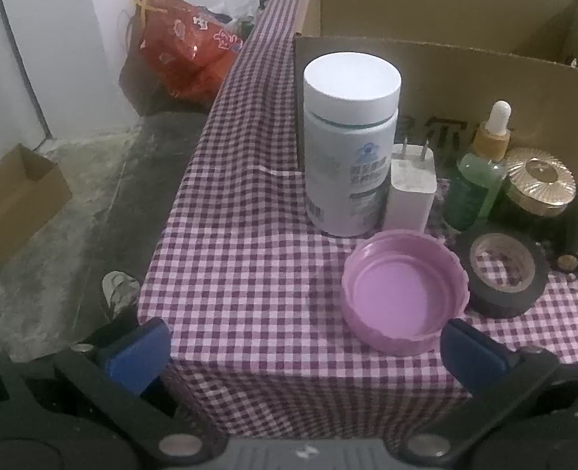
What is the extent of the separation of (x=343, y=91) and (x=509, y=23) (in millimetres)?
354

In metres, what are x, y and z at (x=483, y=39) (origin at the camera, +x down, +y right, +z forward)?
(-0.235, 0.234, 0.420)

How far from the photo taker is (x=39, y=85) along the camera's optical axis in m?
1.036

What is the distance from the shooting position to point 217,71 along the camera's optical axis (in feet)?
3.677

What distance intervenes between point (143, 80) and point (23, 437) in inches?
52.77

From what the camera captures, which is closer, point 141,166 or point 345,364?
point 345,364

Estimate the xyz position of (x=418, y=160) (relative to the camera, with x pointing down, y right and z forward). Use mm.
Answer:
(-50, 86, 264)

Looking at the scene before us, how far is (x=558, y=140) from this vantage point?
0.272 m

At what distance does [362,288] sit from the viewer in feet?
0.846

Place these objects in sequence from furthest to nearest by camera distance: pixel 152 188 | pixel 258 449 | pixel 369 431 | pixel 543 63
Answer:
pixel 152 188 → pixel 369 431 → pixel 543 63 → pixel 258 449

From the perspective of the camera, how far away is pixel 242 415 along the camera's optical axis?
268 millimetres

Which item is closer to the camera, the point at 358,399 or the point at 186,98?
the point at 358,399

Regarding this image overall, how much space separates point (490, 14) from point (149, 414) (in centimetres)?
51.0

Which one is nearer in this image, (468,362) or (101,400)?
(101,400)

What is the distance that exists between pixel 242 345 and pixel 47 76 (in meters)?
1.176

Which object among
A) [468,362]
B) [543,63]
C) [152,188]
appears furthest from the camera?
[152,188]

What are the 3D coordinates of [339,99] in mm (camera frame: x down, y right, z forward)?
(-70, 26, 204)

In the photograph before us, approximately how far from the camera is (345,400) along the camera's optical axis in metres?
0.245

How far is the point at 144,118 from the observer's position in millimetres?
1229

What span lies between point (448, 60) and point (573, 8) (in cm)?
31.7

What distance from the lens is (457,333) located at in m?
0.119

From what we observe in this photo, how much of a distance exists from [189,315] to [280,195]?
116mm

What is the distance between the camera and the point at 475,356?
0.106 meters
